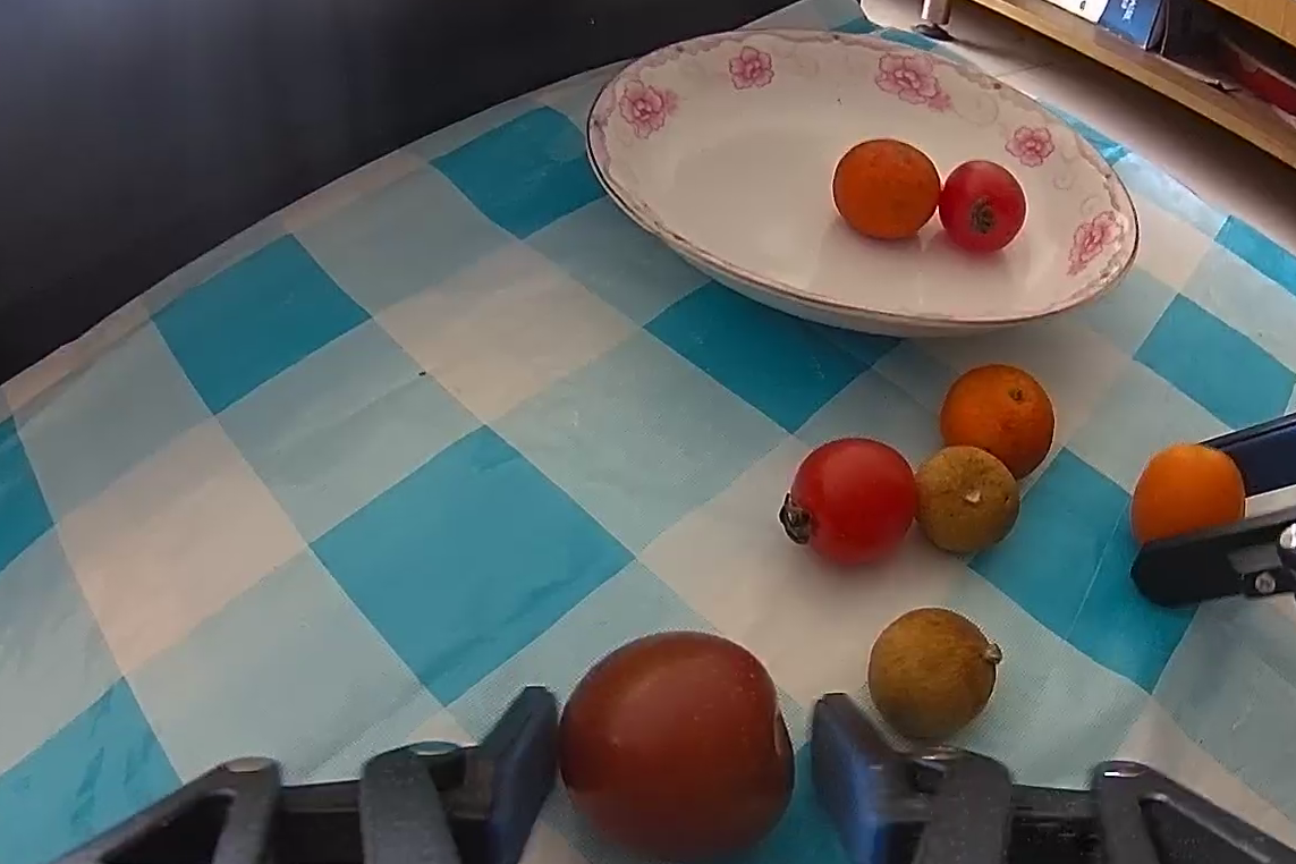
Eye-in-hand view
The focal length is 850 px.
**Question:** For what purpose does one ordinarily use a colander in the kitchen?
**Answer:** A colander is used to drain water from foods such as pasta or washed vegetables.

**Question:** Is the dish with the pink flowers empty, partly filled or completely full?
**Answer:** Partly filled

**Question:** Distance, the tomato @ column 852, row 500 to the brown-green fruit @ column 931, row 672 (millimeters)? Leave out the unit.
**Answer:** 43

**Question:** What gripper opening do I need for the tomato @ column 852, row 500 (millimeters)? Leave out the unit.
**Answer:** 30

**Question:** What distance separates the plate @ column 665, row 178 from the camera (millimeters)? Leave out the unit.
**Answer:** 262

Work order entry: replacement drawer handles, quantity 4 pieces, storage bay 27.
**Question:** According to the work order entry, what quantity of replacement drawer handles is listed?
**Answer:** 4 pieces

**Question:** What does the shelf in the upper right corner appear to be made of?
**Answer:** Wood

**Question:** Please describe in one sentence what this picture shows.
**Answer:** A gripper holds a dark red, round fruit above a checked tablecloth, with other small round fruits nearby, some of them in a flower-patterned dish, and a second gripper at the right.

